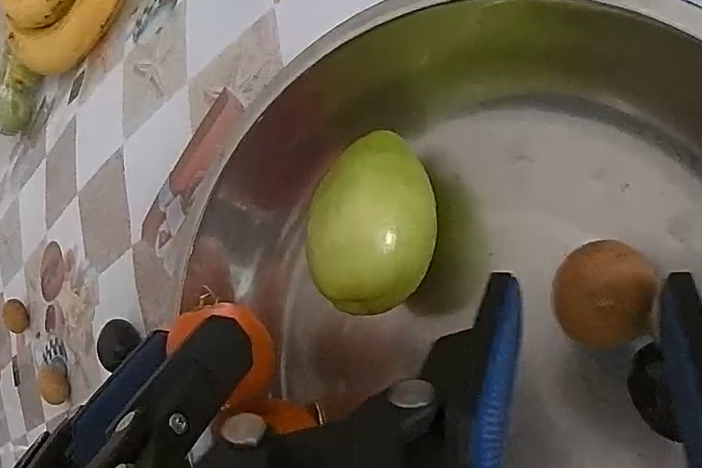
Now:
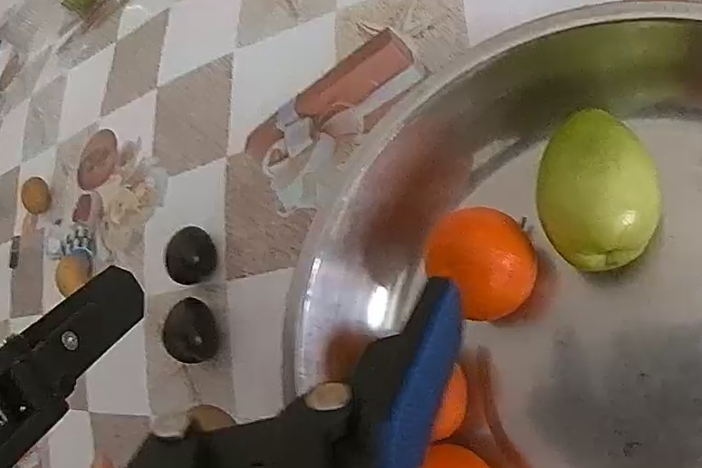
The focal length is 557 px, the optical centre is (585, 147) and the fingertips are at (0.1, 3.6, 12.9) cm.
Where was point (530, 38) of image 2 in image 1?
[303, 69]
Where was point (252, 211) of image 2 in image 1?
[156, 293]
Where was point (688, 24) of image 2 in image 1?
[454, 6]
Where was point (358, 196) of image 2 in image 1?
[191, 270]
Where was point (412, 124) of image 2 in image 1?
[220, 190]
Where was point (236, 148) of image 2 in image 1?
[136, 237]
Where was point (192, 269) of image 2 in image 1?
[120, 359]
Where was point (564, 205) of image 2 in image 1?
[326, 254]
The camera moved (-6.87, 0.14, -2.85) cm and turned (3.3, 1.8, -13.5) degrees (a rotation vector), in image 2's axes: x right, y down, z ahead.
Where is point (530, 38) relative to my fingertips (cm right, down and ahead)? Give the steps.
In image 1: (303, 69)
Lens distortion: too large to triangulate
Depth by eye ≈ 18.4 cm
Right of the camera = (x − centre x) × depth / focal length = (530 − 585) × 18.4 / 557 = -1.8 cm
Down from the camera = (y − centre y) × depth / focal length = (38 − 147) × 18.4 / 557 = -3.6 cm
Offset = (right, down, depth) − fingertips = (-1.8, -3.6, 18.4) − (0.1, 3.6, 12.9) = (-1.9, -7.2, 5.5) cm
Between the fingers? no
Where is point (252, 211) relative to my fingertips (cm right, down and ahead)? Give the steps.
In image 1: (156, 293)
Lens distortion: too large to triangulate
Depth by eye ≈ 21.4 cm
Right of the camera ≈ -14.8 cm
Down from the camera ≈ 2.8 cm
Offset = (right, down, depth) − fingertips = (-14.8, 2.8, 21.4) − (0.1, 3.6, 12.9) = (-14.9, -0.8, 8.5) cm
Between the fingers? no
